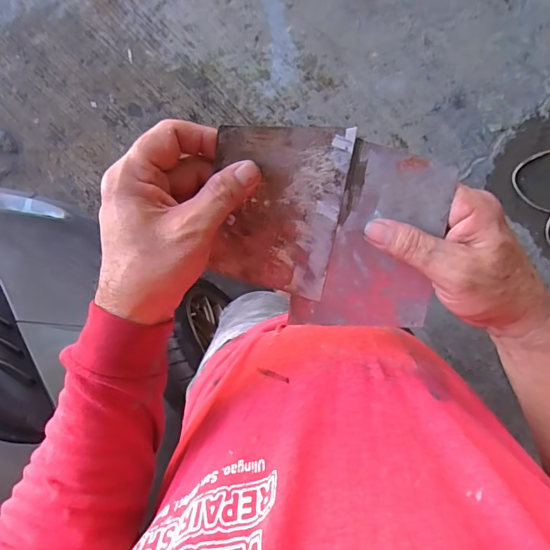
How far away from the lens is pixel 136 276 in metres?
0.260

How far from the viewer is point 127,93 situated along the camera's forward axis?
121.7 cm

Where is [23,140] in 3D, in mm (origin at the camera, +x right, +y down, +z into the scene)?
(-741, -397, 1259)

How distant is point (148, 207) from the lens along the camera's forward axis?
262 mm

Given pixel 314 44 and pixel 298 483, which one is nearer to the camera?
pixel 298 483

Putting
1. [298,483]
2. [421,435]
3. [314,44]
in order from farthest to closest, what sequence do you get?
[314,44] > [421,435] > [298,483]

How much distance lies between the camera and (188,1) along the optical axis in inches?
45.73

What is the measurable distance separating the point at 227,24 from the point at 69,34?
0.442 meters

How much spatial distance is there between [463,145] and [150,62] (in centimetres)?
91.5

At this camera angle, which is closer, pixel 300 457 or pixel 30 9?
pixel 300 457

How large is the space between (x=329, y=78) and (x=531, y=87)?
0.559 m

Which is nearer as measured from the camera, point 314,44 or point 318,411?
point 318,411

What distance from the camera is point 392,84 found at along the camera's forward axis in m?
1.193

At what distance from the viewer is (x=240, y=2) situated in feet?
3.780

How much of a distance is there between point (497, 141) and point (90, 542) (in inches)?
52.26

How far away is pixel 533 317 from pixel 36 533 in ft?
1.148

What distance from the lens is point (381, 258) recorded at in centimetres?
30.3

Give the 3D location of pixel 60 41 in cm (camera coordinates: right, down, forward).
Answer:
(-60.0, -65.3, 119.6)

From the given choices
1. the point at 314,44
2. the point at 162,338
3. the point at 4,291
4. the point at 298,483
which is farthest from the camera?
the point at 314,44

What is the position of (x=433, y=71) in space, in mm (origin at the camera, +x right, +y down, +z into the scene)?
(439, -564, 1186)

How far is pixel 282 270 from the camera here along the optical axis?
317mm

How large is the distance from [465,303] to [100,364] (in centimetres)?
23.3

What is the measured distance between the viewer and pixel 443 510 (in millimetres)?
214
